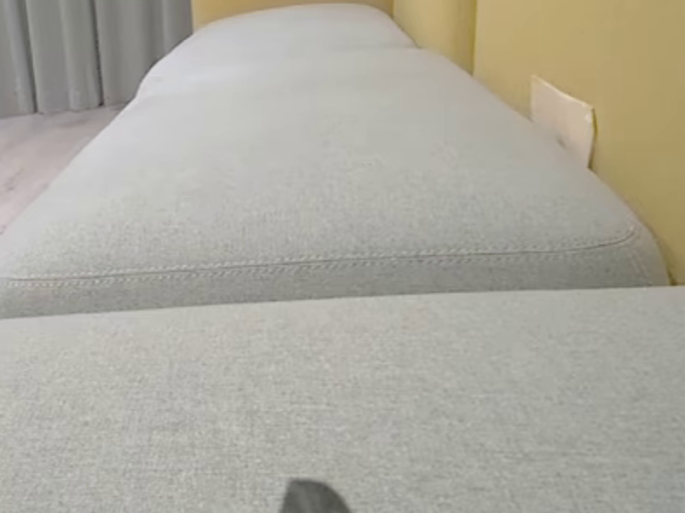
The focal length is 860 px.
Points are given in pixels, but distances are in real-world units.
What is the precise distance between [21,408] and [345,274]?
0.38 m

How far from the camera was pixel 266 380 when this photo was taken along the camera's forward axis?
14.45 inches

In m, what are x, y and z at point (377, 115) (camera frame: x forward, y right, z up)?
(1.020, 0.030, 0.148)

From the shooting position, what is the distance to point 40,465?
0.967 ft

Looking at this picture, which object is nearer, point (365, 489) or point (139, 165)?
point (365, 489)

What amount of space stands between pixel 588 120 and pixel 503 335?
624 mm

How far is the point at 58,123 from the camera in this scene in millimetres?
3463

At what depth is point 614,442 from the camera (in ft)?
1.07

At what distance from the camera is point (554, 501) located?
0.29 m

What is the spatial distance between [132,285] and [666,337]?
388 millimetres

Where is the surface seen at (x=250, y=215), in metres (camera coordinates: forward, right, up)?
(0.727, -0.075, 0.034)

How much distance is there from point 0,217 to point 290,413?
2054mm

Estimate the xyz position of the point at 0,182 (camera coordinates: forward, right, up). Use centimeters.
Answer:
(255.4, -102.4, 25.0)

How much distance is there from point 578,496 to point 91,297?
0.46 m

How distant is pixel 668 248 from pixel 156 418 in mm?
553

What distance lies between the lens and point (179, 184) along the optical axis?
0.79m

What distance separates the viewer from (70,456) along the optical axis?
302mm

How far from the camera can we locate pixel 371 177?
0.78 meters

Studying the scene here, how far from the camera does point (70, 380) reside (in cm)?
36.8
